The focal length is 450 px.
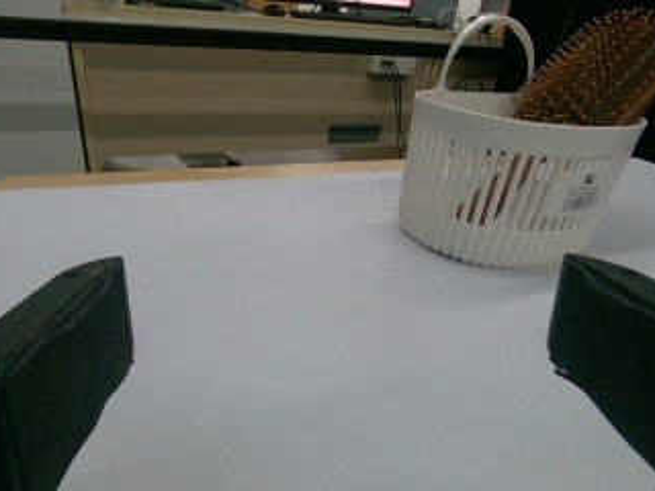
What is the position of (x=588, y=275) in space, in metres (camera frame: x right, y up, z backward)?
(0.048, -0.006, -0.086)

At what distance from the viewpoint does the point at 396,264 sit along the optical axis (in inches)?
12.05

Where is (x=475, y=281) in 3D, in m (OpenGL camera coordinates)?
(0.096, -0.024, -0.299)

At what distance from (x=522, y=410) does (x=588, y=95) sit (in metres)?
0.238

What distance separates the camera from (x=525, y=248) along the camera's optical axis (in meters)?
0.306

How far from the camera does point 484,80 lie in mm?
1599

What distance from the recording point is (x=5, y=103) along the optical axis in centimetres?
110.4

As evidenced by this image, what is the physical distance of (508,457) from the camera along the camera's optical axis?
0.179 meters

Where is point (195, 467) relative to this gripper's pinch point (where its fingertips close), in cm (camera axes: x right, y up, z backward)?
(-4.8, -7.3, -4.2)

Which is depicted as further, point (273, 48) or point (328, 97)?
point (328, 97)

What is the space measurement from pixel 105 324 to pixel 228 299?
6.87 inches

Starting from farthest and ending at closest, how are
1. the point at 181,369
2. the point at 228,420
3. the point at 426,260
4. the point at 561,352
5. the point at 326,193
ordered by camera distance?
the point at 326,193 > the point at 426,260 > the point at 181,369 > the point at 228,420 > the point at 561,352

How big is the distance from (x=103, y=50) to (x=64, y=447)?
136.9cm

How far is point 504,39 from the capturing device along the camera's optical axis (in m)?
1.449

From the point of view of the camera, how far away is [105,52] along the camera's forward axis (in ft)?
3.849

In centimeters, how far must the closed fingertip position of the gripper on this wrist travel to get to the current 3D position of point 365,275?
17.9

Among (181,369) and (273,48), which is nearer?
(181,369)

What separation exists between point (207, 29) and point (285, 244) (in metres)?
0.877

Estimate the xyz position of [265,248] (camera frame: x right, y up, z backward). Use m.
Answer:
(-0.044, -0.002, -0.307)

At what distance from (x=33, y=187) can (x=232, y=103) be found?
1.067 metres

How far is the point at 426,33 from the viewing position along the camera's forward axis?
147.8 centimetres

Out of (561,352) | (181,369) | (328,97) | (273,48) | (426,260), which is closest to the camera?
(561,352)

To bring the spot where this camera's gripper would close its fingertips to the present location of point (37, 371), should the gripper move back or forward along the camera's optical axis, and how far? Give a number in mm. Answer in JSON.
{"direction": "back", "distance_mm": 56}

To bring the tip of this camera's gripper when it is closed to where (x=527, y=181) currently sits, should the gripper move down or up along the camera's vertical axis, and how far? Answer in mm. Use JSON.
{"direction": "up", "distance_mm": 47}

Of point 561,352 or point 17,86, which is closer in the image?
point 561,352

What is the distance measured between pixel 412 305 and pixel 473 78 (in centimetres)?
152.9

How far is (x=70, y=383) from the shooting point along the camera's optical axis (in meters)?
0.066
